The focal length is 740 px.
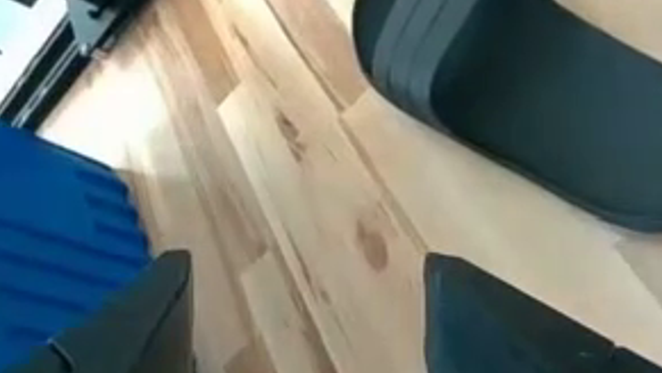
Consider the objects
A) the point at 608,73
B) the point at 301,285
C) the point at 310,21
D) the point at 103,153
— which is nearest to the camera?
the point at 608,73

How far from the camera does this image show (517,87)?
1.367 ft

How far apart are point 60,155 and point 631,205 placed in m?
0.457

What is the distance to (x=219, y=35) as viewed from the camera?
64.2 cm

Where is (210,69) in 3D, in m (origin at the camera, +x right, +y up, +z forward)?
(-0.107, 0.103, 0.640)

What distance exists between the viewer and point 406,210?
1.556ft

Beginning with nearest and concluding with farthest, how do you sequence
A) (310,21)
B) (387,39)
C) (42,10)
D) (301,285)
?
1. (387,39)
2. (301,285)
3. (310,21)
4. (42,10)

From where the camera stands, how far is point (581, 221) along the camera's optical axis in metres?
0.403

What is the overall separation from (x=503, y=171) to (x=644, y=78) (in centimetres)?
9.4

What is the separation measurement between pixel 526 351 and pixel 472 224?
1.212 feet

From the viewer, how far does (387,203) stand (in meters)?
0.485

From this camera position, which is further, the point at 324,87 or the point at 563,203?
the point at 324,87

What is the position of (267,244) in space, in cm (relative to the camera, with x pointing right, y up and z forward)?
(-4.8, -4.2, 54.2)

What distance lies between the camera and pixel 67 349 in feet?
0.234

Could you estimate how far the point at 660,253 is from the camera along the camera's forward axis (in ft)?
1.232

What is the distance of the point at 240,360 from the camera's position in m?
0.532

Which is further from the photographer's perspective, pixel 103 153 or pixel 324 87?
pixel 103 153

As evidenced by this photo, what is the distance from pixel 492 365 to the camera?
3.38 inches

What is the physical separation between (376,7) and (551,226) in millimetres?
176

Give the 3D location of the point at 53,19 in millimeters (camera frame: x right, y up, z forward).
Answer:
(-324, 195, 825)

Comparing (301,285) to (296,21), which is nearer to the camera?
(301,285)

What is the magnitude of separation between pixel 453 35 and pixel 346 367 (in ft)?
0.701

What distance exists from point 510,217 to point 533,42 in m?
0.098
